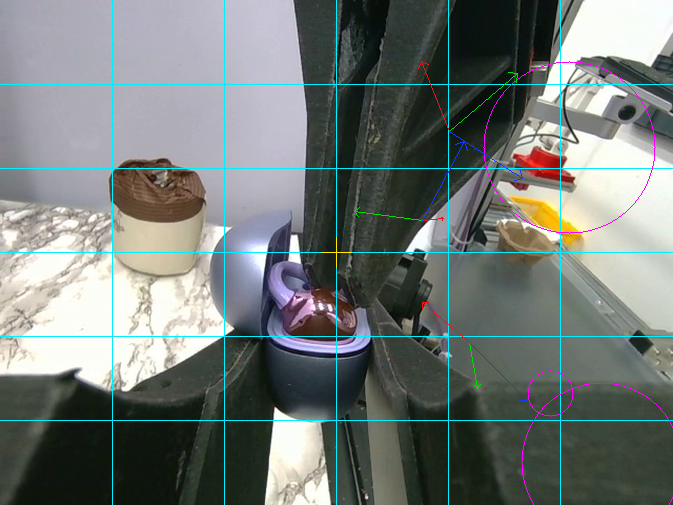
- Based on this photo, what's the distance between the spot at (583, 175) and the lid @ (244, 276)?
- 301.1 cm
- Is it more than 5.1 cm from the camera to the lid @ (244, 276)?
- yes
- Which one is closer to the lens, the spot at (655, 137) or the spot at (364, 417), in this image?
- the spot at (364, 417)
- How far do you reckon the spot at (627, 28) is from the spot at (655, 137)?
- 56.3 cm
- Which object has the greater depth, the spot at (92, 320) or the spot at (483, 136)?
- the spot at (92, 320)
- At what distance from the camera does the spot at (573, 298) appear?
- 74.9 cm
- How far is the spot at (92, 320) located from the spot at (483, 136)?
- 47.6 cm
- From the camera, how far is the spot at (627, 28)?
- 191.5 cm
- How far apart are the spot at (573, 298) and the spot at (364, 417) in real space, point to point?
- 51.8 cm
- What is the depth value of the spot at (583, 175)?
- 260.3 cm
